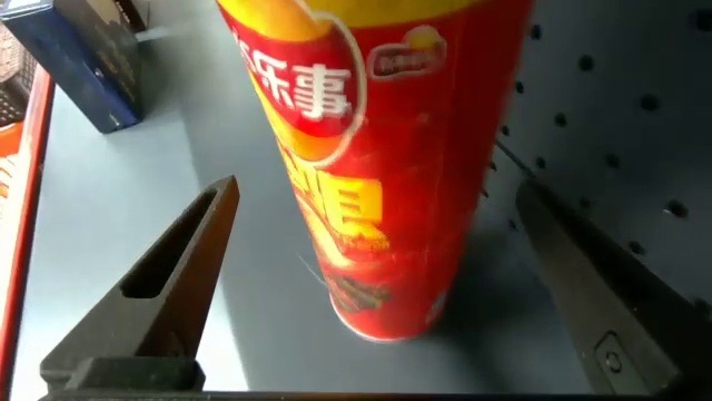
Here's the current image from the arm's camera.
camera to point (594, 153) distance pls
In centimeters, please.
Close to 13.5 centimeters.
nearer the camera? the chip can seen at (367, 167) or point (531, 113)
The chip can seen at (367, 167), it seems.
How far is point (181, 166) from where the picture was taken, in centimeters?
Depth: 29.3 centimeters.
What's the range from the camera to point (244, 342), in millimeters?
The depth is 214 millimeters.
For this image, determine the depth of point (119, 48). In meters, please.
It's roughly 0.336 meters from the lens.
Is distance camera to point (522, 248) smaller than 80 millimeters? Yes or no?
no
